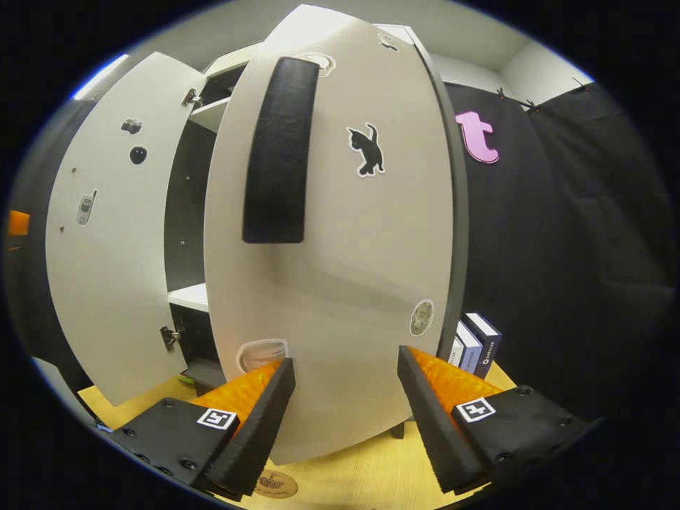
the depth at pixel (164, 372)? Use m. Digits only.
0.287

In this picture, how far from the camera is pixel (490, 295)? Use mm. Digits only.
698

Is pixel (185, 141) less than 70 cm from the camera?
Yes

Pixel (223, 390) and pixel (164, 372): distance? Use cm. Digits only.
39.7

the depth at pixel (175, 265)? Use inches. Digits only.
14.7

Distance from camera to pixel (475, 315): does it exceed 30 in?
No

